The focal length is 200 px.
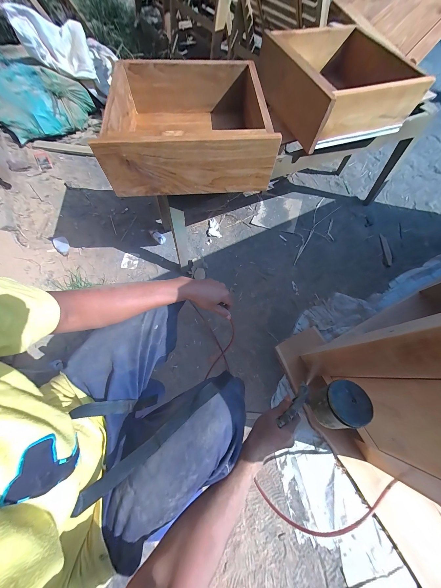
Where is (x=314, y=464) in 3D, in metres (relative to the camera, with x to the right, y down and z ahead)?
(0.320, 0.583, 0.685)

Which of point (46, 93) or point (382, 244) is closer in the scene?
point (382, 244)

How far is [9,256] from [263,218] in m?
1.18

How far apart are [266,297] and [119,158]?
0.73 metres

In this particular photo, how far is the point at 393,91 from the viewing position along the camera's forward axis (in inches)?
21.72

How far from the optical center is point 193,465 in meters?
0.34

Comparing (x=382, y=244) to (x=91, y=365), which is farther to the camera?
(x=382, y=244)

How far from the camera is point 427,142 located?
1295mm

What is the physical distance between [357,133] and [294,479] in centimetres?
115.5

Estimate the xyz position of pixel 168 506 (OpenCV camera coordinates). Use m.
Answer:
(-0.087, 0.353, 0.332)

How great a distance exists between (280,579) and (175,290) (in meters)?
0.88

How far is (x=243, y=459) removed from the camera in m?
0.42

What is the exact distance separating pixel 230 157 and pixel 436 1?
48.48 inches

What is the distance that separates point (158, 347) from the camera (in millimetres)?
480

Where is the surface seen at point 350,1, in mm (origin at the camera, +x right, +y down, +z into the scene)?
(490, -1104, 755)

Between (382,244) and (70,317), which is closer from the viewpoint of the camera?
(70,317)

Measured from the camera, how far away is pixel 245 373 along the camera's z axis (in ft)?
2.65

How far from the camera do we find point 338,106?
534 millimetres

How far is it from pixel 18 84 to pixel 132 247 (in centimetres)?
116.3

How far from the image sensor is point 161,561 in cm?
29.8

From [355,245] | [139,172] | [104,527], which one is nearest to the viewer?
[104,527]

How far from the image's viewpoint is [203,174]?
513 mm

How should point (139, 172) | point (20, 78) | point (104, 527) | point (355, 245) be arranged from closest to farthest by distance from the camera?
point (104, 527), point (139, 172), point (355, 245), point (20, 78)
